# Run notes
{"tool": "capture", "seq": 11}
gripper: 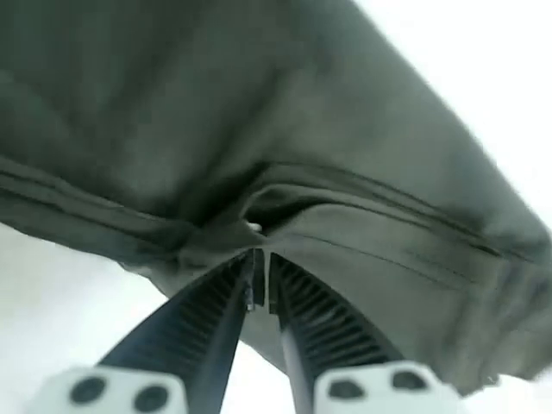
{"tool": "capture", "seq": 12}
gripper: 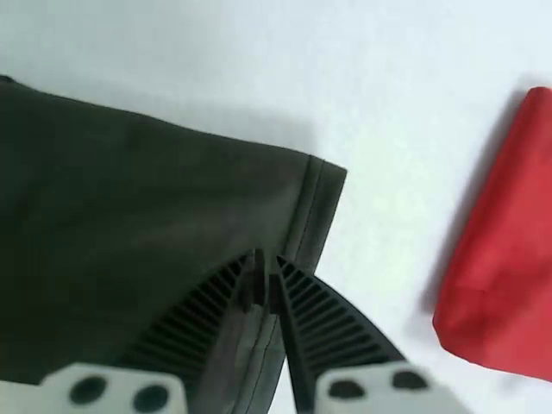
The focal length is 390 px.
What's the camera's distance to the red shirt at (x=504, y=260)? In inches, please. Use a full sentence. The red shirt at (x=504, y=260) has a depth from the camera of 7.7 inches.
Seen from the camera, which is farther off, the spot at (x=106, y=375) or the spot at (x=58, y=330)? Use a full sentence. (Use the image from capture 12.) Of the spot at (x=106, y=375) and the spot at (x=58, y=330), the one farther from the camera is the spot at (x=58, y=330).
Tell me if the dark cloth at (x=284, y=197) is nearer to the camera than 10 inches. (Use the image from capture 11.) yes
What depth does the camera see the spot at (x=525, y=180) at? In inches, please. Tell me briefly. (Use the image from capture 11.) The depth at the spot at (x=525, y=180) is 6.4 inches.
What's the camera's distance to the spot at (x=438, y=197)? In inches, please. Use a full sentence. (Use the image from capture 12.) The photo places the spot at (x=438, y=197) at a depth of 8.2 inches.
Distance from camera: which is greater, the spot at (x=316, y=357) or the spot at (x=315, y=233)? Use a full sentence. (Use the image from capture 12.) Ranking the spot at (x=316, y=357) and the spot at (x=315, y=233) by depth, the farther comes out as the spot at (x=315, y=233).
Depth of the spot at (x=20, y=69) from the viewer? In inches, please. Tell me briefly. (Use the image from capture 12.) The spot at (x=20, y=69) is at a depth of 7.4 inches.
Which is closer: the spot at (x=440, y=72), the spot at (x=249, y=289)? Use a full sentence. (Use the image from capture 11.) Comparing the spot at (x=440, y=72) and the spot at (x=249, y=289), the smaller distance from the camera belongs to the spot at (x=249, y=289).
